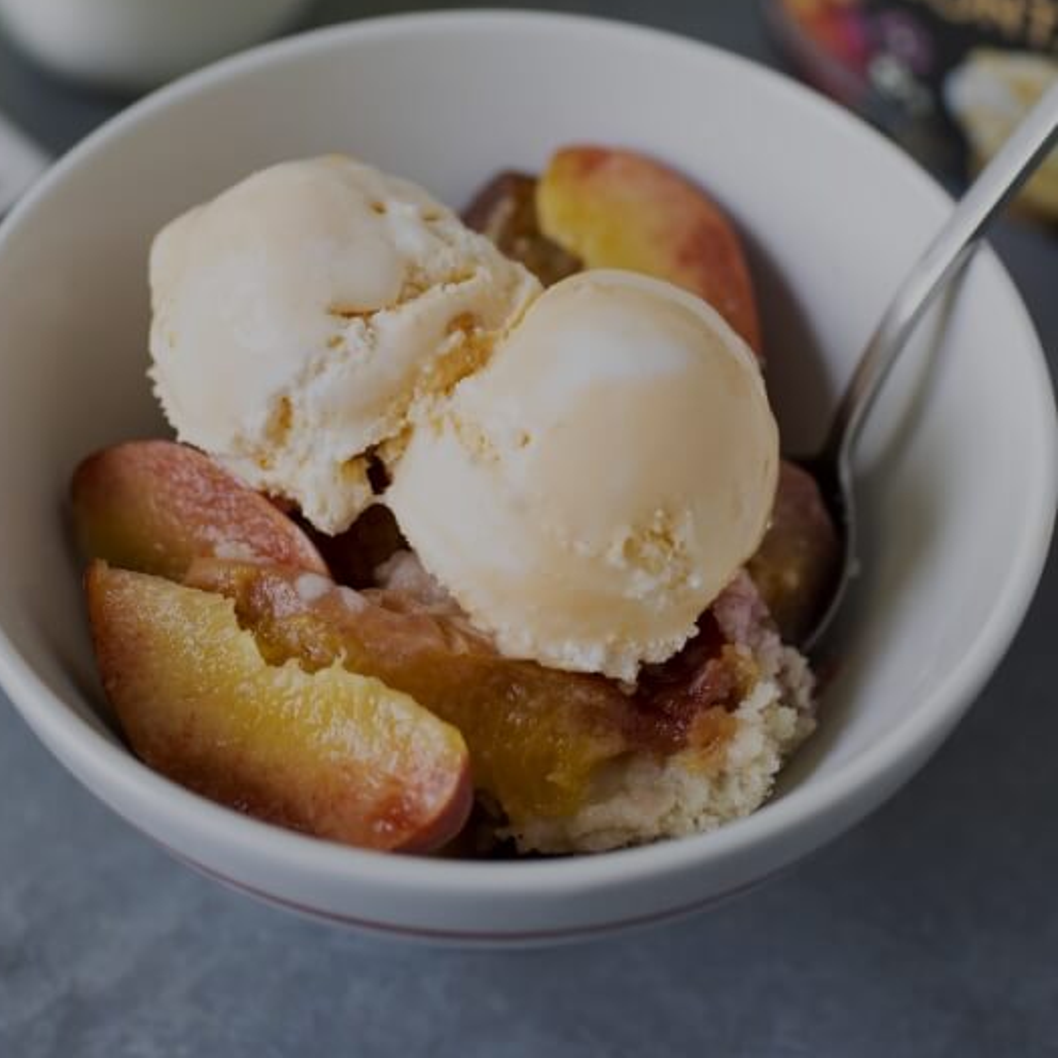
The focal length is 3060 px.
Compared to 0.1 metres, is the scoop of vanilla ice cream at x=596, y=477 wider?
a) Yes
b) No
b

So how long's the caramelized peach slice at x=491, y=689?
a) 0.072 metres
b) 0.051 metres
a

